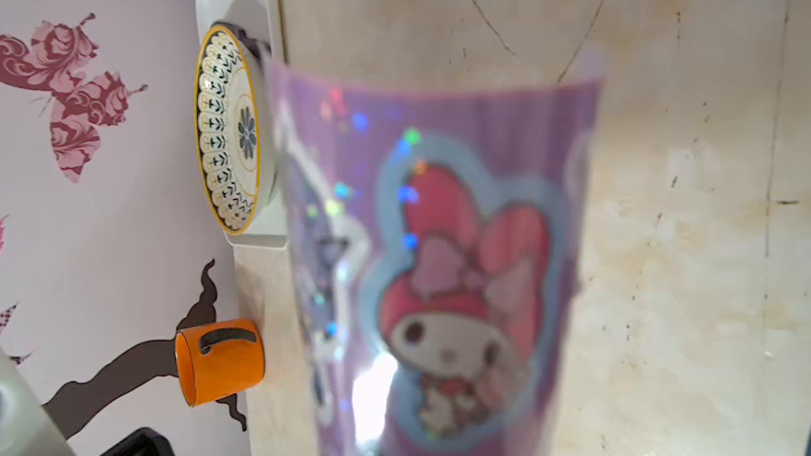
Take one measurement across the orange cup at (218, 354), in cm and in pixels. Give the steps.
Physical size ~ 8.1 cm
Opposite edges: (212, 324), (228, 394)
Size in pixels = sqrt((228 - 212)**2 + (394 - 324)**2) = 72 px
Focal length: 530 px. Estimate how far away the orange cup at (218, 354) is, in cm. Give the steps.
Depth = focal length * physical size / size in pixels = 530 * 8.1 / 72 = 59.6 cm
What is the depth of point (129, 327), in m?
0.703
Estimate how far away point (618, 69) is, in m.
0.239
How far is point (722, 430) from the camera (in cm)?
22.2
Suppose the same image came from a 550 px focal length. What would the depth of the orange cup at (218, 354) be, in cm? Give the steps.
Depth = focal length * physical size / size in pixels = 550 * 8.1 / 72 = 61.9 cm
